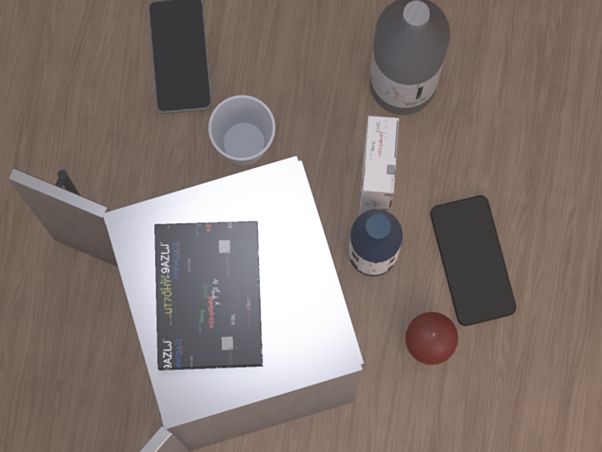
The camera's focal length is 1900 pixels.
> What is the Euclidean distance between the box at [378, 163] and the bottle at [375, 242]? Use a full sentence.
From the box at [378, 163] to the bottle at [375, 242] it is 0.09 meters.
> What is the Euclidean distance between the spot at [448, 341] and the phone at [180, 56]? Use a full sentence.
From the spot at [448, 341] to the phone at [180, 56] it is 0.51 meters.
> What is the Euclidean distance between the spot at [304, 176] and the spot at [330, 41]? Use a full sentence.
From the spot at [304, 176] to the spot at [330, 41] it is 0.47 meters.
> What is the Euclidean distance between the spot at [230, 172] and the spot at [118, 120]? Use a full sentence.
From the spot at [230, 172] to the spot at [118, 120] it is 0.16 meters.
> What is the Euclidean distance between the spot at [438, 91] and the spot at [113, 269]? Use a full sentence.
From the spot at [438, 91] to the spot at [113, 269] it is 0.48 meters.
